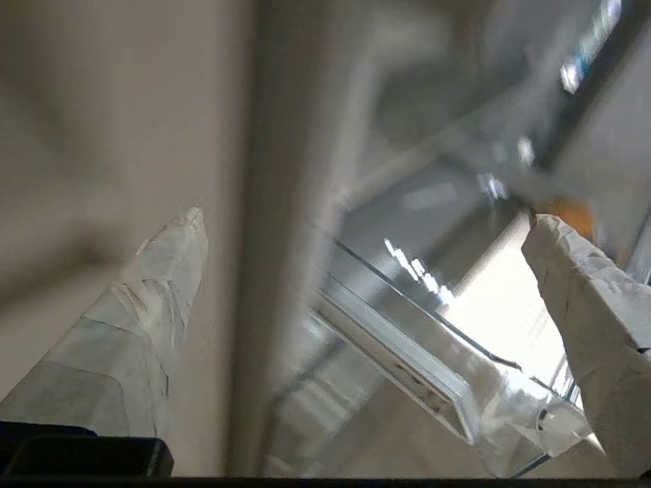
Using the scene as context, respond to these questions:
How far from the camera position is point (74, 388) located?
0.252ft

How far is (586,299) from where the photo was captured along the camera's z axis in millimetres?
101

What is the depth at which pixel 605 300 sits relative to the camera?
0.315ft

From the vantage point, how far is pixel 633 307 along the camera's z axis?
9.4 centimetres

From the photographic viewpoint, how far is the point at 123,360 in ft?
0.269

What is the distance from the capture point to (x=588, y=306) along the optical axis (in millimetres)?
100

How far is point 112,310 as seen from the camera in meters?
0.093

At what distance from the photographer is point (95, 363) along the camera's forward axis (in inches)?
3.22

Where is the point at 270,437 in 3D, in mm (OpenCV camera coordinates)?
(-59, 206, 466)

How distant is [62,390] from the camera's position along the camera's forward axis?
0.077 meters
